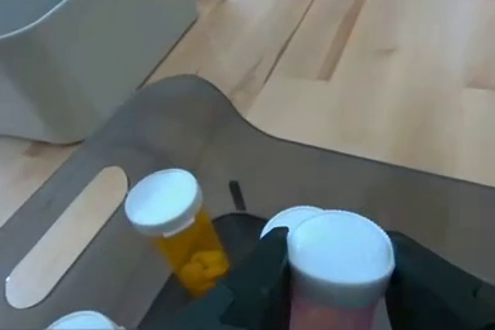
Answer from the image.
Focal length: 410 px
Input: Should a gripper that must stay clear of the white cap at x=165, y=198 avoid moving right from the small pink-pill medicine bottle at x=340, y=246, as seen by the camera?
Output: No.
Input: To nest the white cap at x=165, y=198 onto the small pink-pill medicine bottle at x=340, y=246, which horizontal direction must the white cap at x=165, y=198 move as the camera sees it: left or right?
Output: Right.
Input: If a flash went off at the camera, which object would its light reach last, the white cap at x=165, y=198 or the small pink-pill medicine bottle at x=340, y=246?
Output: The white cap.
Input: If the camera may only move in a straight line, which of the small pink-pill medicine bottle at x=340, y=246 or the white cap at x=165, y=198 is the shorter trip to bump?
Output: The small pink-pill medicine bottle.
